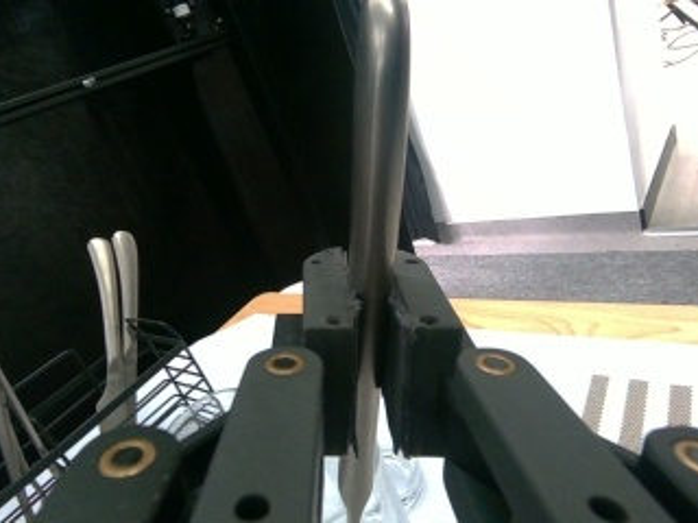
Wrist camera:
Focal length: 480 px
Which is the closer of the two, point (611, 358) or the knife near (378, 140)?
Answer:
the knife near (378, 140)
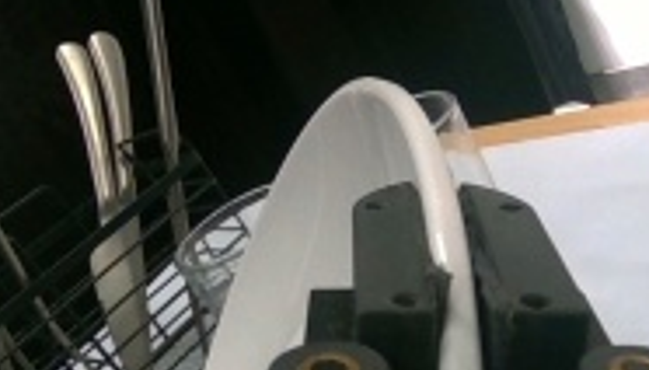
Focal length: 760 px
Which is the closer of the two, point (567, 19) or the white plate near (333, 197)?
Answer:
the white plate near (333, 197)
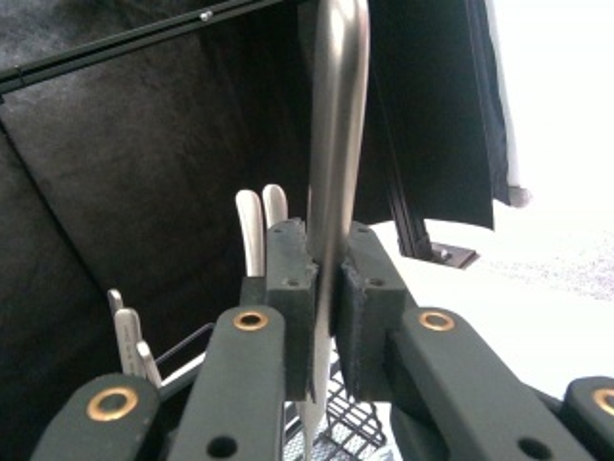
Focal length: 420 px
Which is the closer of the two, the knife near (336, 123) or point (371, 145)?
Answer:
the knife near (336, 123)
